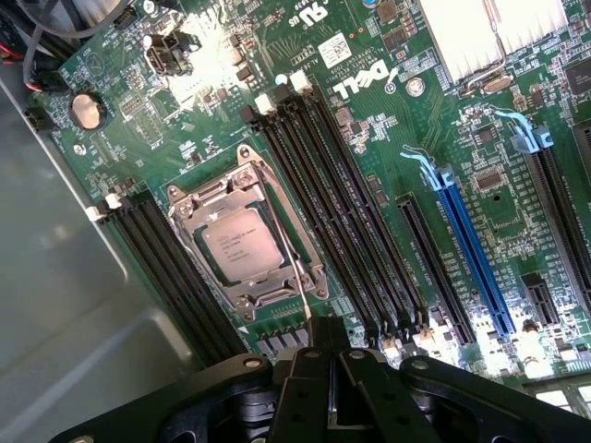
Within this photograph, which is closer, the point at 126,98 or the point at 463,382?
the point at 463,382

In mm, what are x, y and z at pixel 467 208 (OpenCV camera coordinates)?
(86, -9, 179)

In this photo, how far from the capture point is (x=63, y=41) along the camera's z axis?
0.219 meters

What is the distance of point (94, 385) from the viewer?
8.10 inches

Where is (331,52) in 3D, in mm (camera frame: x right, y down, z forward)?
(17, -82, 171)

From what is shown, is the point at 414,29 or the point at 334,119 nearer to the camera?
the point at 414,29

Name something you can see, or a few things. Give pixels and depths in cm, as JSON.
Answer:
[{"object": "thin locking lever", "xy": [295, 268], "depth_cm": 20.6}, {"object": "cpu cover", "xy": [199, 219], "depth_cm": 21.6}]

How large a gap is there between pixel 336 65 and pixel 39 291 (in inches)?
7.77

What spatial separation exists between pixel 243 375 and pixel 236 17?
0.537ft

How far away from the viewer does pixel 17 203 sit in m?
0.204

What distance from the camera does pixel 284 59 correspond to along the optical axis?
17.8cm

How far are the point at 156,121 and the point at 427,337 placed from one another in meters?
0.193

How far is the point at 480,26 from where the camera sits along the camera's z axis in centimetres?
14.3

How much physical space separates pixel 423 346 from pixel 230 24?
196mm

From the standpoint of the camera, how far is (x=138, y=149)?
22.0 centimetres

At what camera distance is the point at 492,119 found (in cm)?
16.3

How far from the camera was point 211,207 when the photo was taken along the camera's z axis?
212 mm

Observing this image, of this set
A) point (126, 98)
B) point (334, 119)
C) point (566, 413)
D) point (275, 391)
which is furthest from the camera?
point (126, 98)
